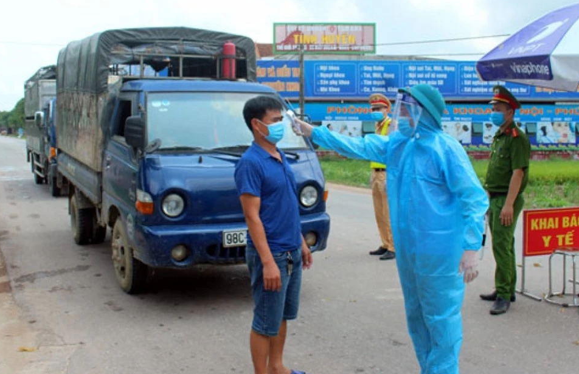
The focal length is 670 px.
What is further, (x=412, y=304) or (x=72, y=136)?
(x=72, y=136)

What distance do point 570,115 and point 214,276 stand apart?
116 ft

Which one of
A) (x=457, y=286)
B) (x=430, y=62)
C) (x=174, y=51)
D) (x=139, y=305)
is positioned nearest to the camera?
(x=457, y=286)

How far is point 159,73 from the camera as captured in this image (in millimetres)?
9150

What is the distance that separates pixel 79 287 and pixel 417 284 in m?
4.56

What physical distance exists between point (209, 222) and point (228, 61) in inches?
120

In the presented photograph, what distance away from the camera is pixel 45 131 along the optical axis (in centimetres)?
1798

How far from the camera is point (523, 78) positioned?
18.8ft

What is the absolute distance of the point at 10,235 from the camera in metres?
11.0

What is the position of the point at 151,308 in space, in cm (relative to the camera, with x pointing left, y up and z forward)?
(130, -114, 637)

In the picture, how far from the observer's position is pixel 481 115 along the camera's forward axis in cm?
3754

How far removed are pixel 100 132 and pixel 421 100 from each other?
16.1ft

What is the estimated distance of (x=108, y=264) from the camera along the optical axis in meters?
8.41

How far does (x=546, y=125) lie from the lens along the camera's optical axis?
3806 centimetres

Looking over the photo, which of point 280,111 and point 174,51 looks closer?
point 280,111

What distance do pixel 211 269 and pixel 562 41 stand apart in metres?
4.63

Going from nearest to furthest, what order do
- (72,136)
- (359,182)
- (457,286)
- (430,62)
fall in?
1. (457,286)
2. (72,136)
3. (359,182)
4. (430,62)

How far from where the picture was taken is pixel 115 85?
24.9 feet

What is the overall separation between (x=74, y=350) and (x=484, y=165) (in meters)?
24.3

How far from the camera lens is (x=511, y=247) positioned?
5.96 metres

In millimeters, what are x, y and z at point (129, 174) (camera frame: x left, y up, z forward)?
(1508, 115, 6382)

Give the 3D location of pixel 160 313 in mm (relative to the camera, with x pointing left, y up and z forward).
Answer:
(1172, -1153, 6185)

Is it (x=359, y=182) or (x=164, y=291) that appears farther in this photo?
(x=359, y=182)
